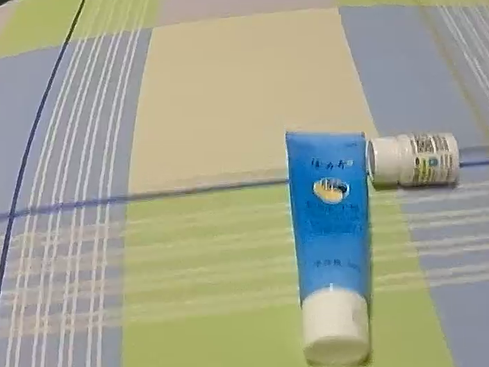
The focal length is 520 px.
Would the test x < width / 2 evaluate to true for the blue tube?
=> No.
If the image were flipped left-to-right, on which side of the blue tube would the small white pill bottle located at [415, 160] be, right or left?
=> Left.
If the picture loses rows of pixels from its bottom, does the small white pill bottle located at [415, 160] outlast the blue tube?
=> Yes.
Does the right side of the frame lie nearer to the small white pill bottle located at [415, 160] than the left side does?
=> Yes.
